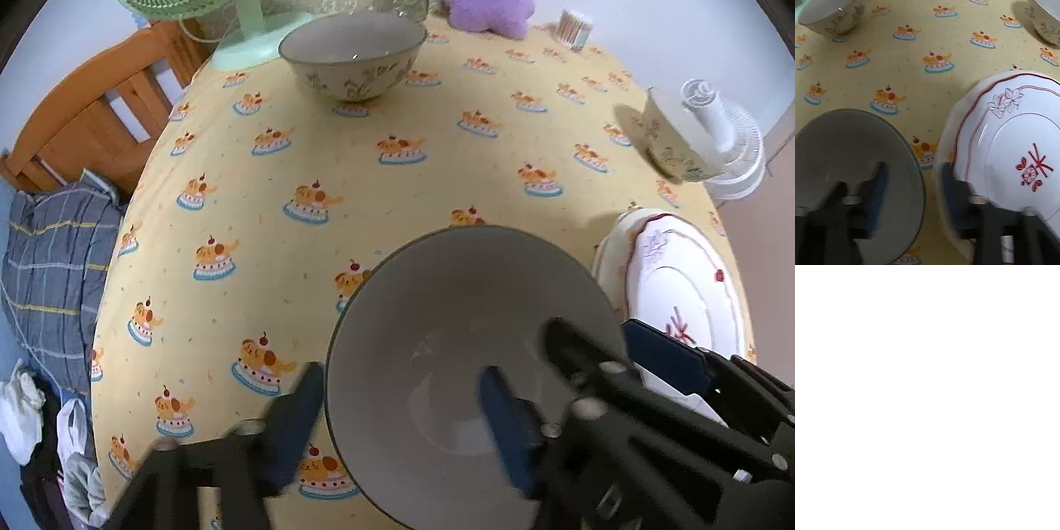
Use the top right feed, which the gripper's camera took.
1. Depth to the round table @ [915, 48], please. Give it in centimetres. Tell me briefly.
The camera sees the round table @ [915, 48] at a depth of 21.9 cm.
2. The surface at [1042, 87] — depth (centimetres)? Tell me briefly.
The distance between the lens and the surface at [1042, 87] is 14.3 cm.
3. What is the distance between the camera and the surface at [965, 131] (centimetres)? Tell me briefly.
Measured from the camera, the surface at [965, 131] is 13.2 cm away.
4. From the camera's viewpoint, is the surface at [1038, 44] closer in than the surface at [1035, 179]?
No.
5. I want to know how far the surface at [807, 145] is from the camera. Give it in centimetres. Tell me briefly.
In this image, the depth of the surface at [807, 145] is roughly 12.5 cm.
